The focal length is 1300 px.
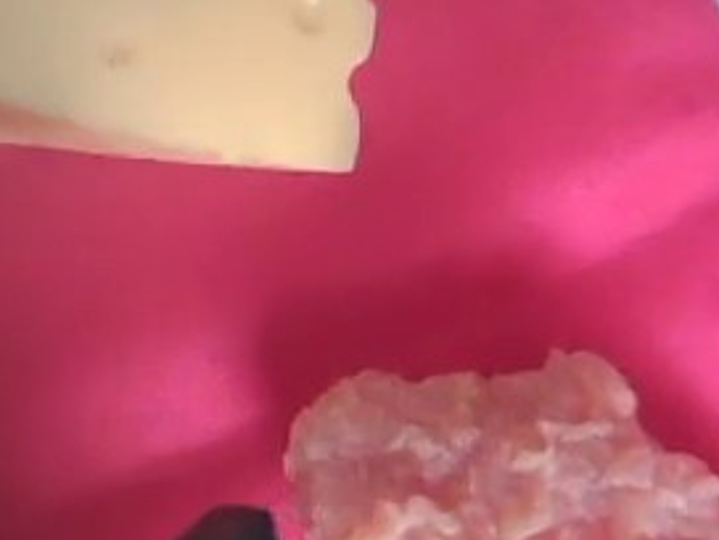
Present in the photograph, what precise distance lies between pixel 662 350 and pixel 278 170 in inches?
2.33

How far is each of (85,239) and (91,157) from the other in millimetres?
11

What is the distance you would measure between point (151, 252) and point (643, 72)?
73 millimetres

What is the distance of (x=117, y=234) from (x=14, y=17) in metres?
0.038

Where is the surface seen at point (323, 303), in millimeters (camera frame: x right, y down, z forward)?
(-5, 5, 183)

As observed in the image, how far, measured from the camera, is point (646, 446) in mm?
161

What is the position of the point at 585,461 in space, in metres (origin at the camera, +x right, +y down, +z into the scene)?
(0.027, 0.023, 0.157)

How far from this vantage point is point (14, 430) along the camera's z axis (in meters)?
0.185

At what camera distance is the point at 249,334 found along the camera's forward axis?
0.184 metres

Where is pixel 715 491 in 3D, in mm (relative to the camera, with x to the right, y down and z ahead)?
(44, 28, 159)

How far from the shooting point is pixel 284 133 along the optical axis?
0.179 m

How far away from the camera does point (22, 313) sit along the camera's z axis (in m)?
0.187

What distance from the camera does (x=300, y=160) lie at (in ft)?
0.594

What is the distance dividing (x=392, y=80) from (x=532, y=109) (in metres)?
0.020

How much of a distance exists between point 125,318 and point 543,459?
0.207 feet

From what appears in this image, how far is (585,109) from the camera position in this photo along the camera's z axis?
0.182 metres

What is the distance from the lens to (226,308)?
0.184m

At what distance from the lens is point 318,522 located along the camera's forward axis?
163 millimetres
